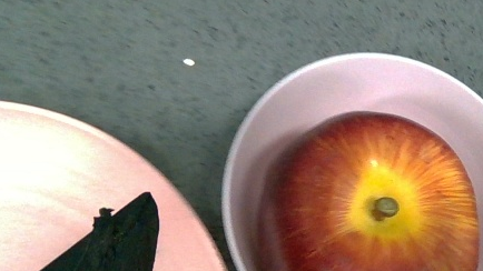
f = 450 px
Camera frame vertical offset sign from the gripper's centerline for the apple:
down
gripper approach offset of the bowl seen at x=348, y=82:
3.9 inches
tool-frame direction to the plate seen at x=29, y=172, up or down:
down
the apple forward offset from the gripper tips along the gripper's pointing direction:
0.9 inches
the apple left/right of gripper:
right
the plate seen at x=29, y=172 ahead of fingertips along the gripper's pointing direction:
2.6 inches
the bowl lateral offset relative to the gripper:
0.5 inches right
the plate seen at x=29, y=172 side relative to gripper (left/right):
left
